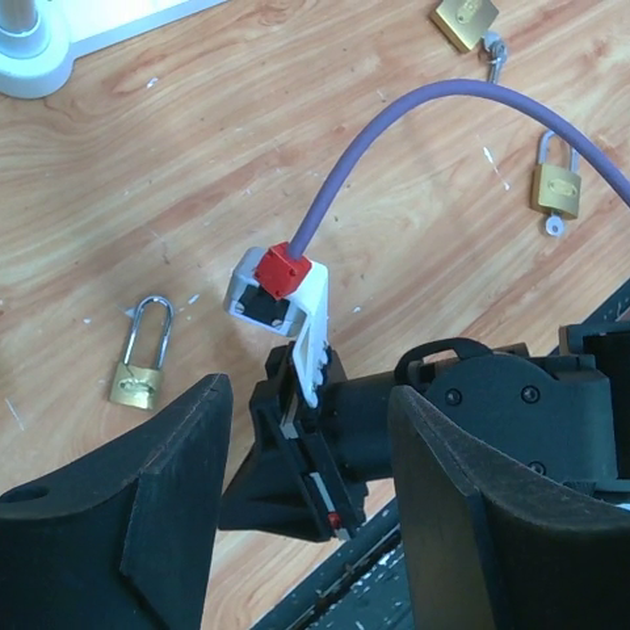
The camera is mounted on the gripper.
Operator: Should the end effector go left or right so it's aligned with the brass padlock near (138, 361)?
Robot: left
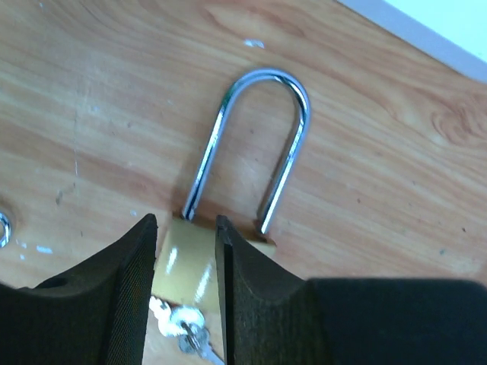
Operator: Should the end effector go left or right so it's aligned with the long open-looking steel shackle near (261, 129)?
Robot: right
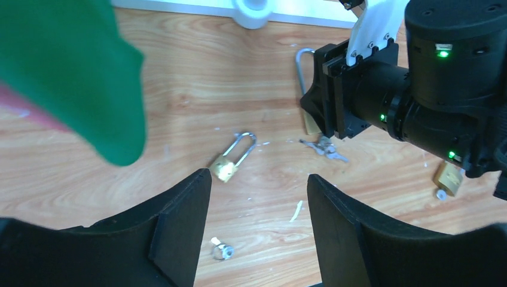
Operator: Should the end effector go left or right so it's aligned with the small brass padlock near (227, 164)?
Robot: left
